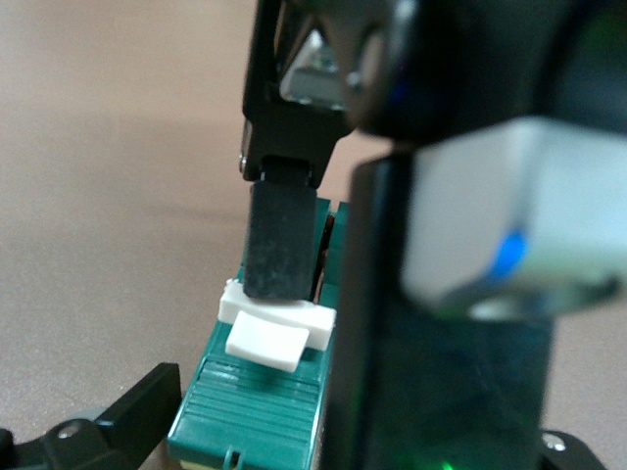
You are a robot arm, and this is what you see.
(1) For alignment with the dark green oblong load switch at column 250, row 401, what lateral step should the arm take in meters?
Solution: Around 0.010 m to the left.
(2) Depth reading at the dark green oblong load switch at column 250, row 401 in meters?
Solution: That's 0.118 m.
